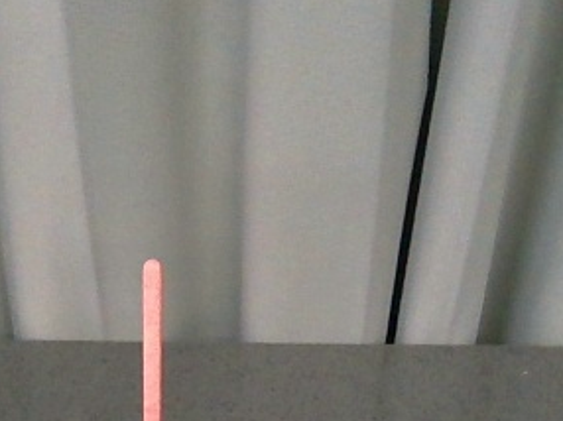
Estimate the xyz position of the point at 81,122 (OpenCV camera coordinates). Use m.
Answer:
(-0.139, -0.061, 0.544)

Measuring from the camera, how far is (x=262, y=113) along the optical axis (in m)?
0.567

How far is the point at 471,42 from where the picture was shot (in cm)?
56.2

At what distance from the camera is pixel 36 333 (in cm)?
63.4

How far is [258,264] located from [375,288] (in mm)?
95

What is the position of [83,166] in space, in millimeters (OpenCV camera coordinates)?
(-142, -32, 559)

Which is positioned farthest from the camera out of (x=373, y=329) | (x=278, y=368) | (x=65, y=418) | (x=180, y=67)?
(x=373, y=329)

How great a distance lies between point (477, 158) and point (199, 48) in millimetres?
213

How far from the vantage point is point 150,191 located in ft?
1.944

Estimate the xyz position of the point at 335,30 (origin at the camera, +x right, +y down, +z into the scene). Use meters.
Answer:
(0.033, -0.116, 0.542)

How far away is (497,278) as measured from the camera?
681mm

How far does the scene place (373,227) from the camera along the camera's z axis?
60.9 cm

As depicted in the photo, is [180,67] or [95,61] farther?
[180,67]

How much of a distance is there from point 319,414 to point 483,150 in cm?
22.1

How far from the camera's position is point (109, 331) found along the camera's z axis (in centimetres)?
62.9

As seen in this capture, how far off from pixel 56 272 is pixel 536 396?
378 mm

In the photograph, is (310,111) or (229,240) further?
(229,240)

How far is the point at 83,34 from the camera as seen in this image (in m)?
0.520

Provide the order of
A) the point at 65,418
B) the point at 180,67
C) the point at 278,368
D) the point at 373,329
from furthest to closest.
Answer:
the point at 373,329 → the point at 278,368 → the point at 180,67 → the point at 65,418

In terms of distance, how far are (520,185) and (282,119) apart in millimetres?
209

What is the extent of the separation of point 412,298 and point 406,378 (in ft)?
0.236

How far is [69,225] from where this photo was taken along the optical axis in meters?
0.583

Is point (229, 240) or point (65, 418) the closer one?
point (65, 418)
